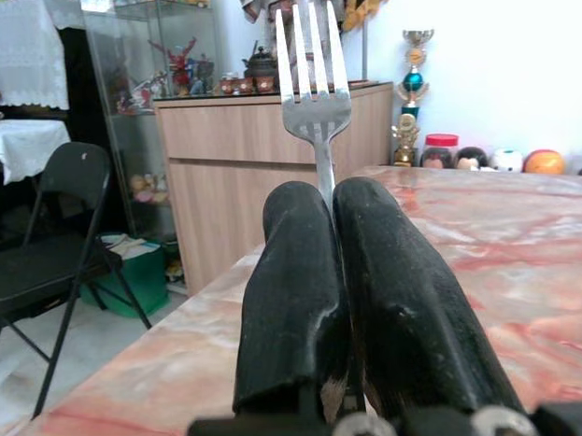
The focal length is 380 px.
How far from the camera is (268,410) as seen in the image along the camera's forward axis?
0.067m

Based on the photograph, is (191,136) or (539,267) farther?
(191,136)

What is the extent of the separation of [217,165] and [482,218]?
0.754 m

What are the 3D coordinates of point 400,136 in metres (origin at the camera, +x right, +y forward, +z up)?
(0.372, 1.280, 0.276)

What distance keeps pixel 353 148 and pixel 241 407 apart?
988mm

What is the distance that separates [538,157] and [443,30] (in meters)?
0.487

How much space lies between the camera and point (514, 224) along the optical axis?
516 mm

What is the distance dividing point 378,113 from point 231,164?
0.498 m

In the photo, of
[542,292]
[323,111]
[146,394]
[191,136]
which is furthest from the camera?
[191,136]

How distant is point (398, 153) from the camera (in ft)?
4.276

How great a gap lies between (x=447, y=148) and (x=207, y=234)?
0.800 m

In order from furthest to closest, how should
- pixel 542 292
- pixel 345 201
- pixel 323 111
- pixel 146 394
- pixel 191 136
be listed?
pixel 191 136 > pixel 542 292 > pixel 146 394 > pixel 323 111 > pixel 345 201

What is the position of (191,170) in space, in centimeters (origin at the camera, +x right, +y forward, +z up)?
(-30.1, 115.1, 14.5)

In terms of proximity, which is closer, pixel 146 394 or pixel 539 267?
pixel 146 394

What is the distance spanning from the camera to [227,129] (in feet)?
3.371

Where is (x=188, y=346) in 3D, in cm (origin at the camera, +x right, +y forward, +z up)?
(-8.5, 31.5, -10.7)

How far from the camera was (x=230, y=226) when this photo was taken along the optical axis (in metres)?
1.166

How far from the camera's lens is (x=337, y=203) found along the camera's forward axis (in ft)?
0.299

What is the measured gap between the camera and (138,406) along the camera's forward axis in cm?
26.0

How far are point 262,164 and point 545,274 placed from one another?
740 mm

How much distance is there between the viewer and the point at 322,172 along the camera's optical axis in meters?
0.113

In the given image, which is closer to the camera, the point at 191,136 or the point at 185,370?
the point at 185,370

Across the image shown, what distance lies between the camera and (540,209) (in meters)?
0.568
